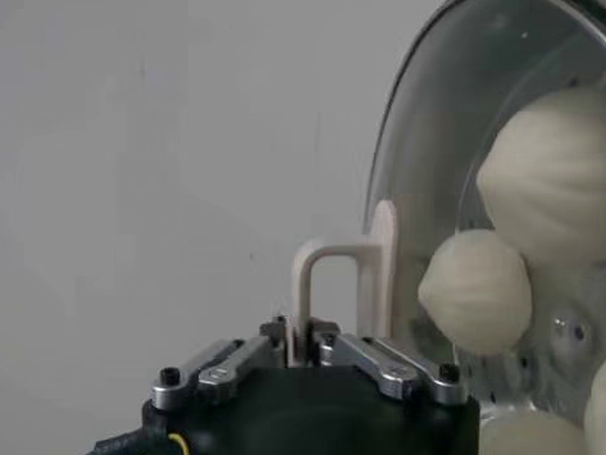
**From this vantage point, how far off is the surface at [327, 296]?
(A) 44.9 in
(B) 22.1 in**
B

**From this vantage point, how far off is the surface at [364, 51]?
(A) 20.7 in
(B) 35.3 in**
A

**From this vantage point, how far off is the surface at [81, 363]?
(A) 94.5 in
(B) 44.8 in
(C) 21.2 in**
C

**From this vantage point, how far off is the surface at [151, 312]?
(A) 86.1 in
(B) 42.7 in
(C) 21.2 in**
C

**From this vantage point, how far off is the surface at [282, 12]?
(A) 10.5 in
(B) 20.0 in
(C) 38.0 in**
B

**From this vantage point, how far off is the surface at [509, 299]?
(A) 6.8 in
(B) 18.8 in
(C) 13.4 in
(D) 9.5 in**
D

